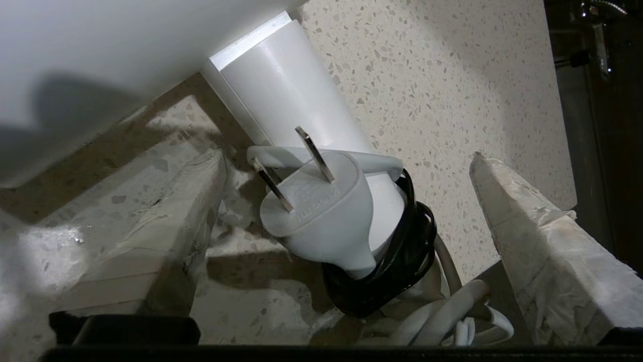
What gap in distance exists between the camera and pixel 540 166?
0.280m

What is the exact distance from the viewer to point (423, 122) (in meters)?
0.200

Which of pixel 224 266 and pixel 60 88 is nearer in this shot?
pixel 60 88

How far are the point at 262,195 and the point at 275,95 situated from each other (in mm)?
55

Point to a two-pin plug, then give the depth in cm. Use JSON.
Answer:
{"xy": [322, 206], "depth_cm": 8.4}

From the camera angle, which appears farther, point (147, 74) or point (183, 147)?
point (183, 147)

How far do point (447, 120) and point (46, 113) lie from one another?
203 millimetres

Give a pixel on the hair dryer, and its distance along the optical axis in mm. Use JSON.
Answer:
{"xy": [286, 90], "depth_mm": 102}

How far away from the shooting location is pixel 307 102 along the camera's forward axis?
105mm

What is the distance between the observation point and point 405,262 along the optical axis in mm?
118

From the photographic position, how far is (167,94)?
4.87 inches

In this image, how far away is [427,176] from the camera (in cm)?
19.9

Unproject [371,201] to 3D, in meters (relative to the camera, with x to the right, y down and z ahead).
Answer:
(0.014, 0.006, 0.094)

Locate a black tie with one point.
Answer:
(402, 267)

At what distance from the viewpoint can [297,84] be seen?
0.103m

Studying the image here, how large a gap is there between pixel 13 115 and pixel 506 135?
0.279m

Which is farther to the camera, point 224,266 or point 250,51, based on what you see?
point 224,266

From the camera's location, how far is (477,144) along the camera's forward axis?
0.231m

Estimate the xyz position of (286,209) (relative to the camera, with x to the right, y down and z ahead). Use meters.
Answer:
(-0.010, 0.008, 0.087)

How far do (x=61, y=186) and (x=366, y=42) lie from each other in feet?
0.503

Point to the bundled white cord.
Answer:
(441, 317)
